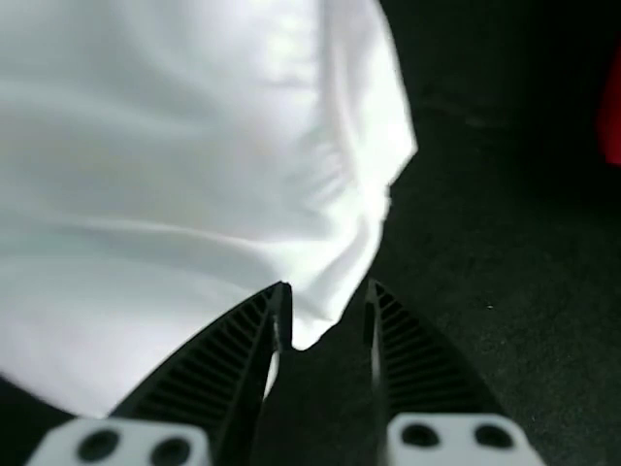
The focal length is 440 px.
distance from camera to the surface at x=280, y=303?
~12.3 cm
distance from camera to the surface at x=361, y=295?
~17.3 cm
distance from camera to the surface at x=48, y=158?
~16.6 cm
